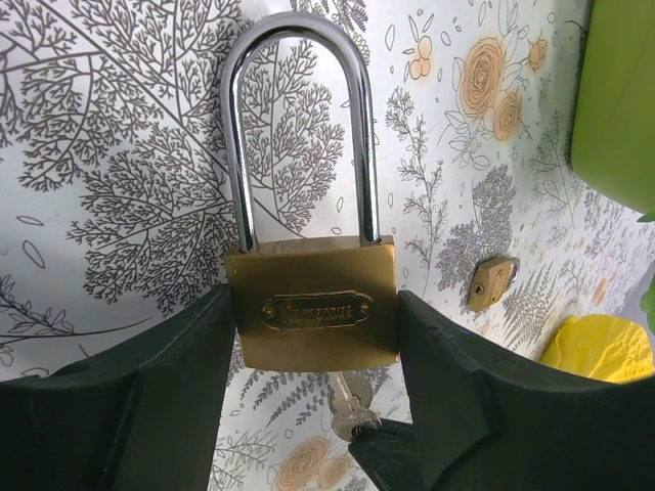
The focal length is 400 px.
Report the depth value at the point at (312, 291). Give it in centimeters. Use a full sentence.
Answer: The distance from the camera to the point at (312, 291) is 13.2 centimetres.
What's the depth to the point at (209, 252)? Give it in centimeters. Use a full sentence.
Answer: The point at (209, 252) sits 14.3 centimetres from the camera.
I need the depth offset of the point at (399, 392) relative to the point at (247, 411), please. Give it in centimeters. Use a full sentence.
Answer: Relative to the point at (247, 411), the point at (399, 392) is further back by 9.4 centimetres.
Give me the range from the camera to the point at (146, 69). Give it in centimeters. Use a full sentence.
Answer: Relative to the camera, the point at (146, 69) sits at a depth of 10.9 centimetres.
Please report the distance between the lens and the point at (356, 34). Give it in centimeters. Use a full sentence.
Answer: The point at (356, 34) lies at roughly 14.7 centimetres from the camera.
